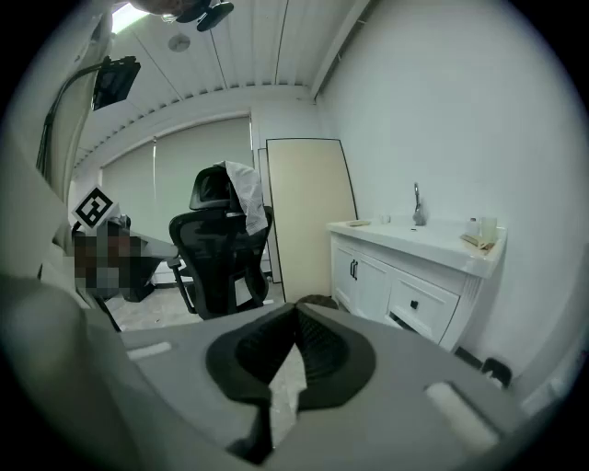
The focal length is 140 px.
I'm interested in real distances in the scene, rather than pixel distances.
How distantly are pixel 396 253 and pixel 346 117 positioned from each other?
1.604 meters

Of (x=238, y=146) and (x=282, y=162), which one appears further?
(x=238, y=146)

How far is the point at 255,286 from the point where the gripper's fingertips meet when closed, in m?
0.828

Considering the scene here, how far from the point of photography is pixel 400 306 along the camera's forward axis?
18.49 inches

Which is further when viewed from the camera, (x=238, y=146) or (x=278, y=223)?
(x=238, y=146)

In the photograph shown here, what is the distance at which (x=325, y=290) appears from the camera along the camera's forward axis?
1.358 meters

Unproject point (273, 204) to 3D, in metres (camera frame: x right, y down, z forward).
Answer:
(-0.215, -0.296, 1.348)

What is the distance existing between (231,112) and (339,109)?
1641mm

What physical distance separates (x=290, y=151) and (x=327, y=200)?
2.239 feet

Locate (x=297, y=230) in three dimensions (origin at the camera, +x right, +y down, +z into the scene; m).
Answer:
(0.022, -0.040, 1.357)

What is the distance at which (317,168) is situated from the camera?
4.663 feet

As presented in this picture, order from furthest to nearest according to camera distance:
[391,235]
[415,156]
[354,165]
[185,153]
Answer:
[185,153] > [354,165] > [415,156] > [391,235]

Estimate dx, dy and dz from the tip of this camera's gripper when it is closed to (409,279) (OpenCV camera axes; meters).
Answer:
(0.443, 0.119, 0.327)

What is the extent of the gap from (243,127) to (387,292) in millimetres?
2636

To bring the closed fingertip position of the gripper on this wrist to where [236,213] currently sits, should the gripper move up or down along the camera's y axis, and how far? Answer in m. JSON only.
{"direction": "up", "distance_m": 0.138}

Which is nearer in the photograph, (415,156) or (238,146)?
(415,156)

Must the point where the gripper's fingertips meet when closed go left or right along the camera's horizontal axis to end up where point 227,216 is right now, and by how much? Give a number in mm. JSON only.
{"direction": "left", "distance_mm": 267}

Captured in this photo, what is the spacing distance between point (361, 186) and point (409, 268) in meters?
1.088

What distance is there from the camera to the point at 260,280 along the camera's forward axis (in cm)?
89.5

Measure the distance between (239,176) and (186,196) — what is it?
1854mm

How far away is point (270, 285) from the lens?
5.834 feet

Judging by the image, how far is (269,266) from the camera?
77.79 inches

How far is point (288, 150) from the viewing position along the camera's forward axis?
1.404 m

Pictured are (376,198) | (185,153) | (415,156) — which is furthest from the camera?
(185,153)

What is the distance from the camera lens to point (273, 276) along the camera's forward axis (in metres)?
1.779

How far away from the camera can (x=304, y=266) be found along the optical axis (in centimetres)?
134.6

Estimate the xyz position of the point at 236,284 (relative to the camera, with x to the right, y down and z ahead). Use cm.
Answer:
(-31.5, 26.6, 68.1)
